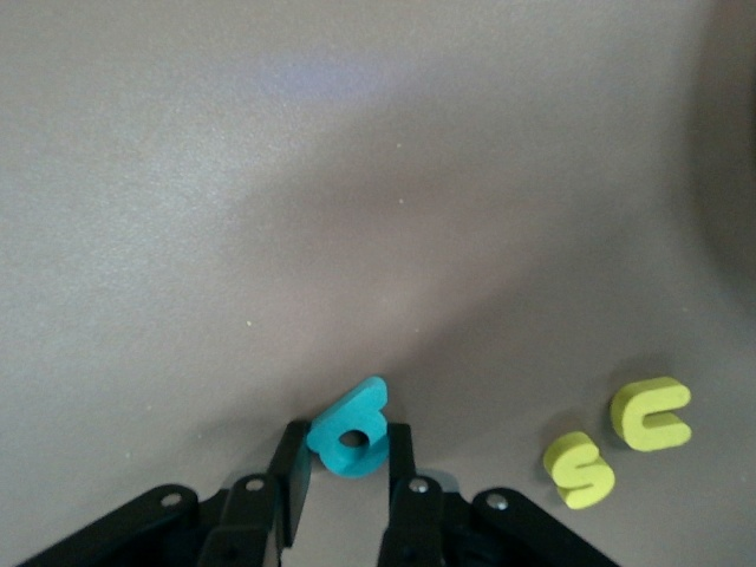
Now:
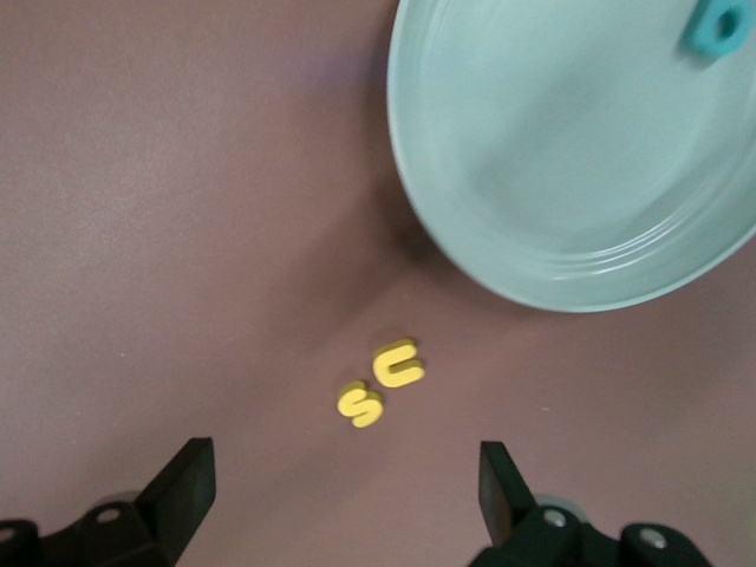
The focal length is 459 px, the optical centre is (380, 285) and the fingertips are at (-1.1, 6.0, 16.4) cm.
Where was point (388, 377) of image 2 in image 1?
[638, 432]
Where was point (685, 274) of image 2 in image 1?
out of view
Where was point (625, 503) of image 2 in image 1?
out of view
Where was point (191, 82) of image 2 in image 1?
out of view
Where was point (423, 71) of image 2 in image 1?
out of view
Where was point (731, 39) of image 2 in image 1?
out of view
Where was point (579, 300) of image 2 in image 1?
out of view
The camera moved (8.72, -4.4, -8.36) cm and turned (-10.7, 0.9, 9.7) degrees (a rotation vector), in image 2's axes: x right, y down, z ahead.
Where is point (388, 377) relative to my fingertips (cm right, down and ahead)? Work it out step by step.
Match in image 1: (638, 432)
Lens distortion: small
Without the rotation = (638, 432) rotated by (10.7, -0.9, -9.7) degrees = (634, 299)
Parallax in x = 634 - 388 = 246 px
Pixels from centre = 634 - 380 = 254 px
Depth = (focal length * move right - pixels from centre * move ahead) / parallax = (459 * 8.72 - 254 * (-8.36)) / 246 = (4002.48 - (-2123.44)) / 246 = 6125.92 / 246 = 24.9 cm
Right of the camera = (x - centre x) * depth / focal length = (388 - 380) * 24.9 / 459 = 0.4 cm
Down from the camera = (y - centre y) * depth / focal length = (377 - 285) * 24.9 / 459 = 5.0 cm
Offset = (right, down, depth) - fingertips = (0.4, 5.0, 24.9) - (-1.1, 6.0, 16.4) = (1.5, -1.0, 8.5) cm
Is that point where the fingertips would close? no
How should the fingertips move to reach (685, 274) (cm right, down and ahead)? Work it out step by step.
Match in image 1: out of view, so can't triangulate
Depth ~ 22.1 cm
Right of the camera ~ 14.9 cm
Down from the camera ~ -0.5 cm
Offset = (right, down, depth) - fingertips = (14.9, -0.5, 22.1) - (-1.1, 6.0, 16.4) = (16.0, -6.5, 5.7) cm
Is that point where the fingertips would close? no
